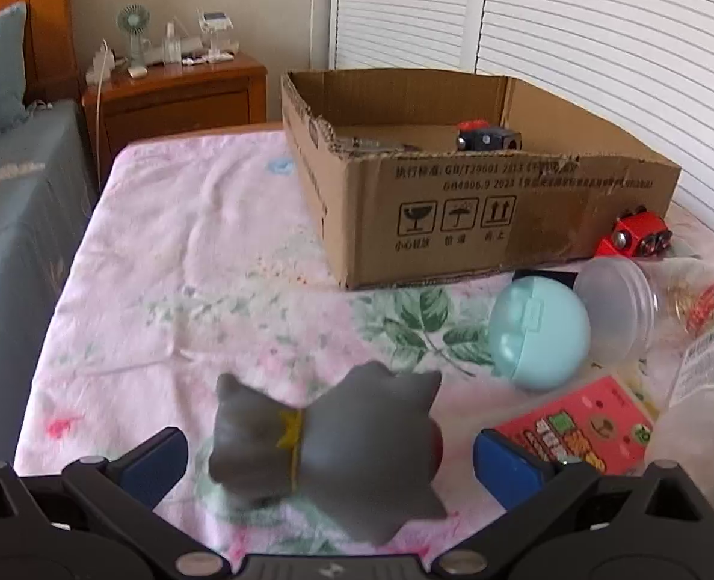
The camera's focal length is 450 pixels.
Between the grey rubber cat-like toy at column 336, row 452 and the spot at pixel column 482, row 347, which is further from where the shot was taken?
the spot at pixel column 482, row 347
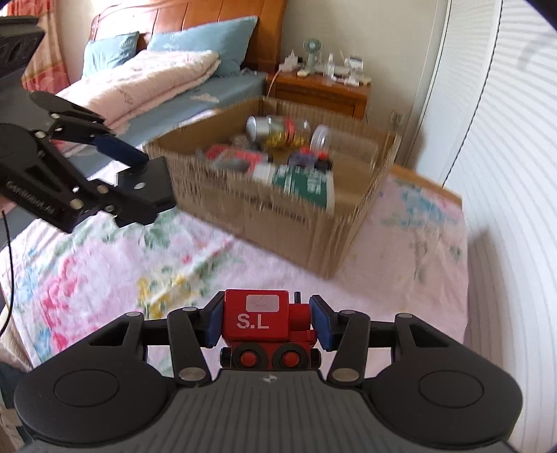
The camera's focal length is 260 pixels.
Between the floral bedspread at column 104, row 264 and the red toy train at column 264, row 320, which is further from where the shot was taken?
the floral bedspread
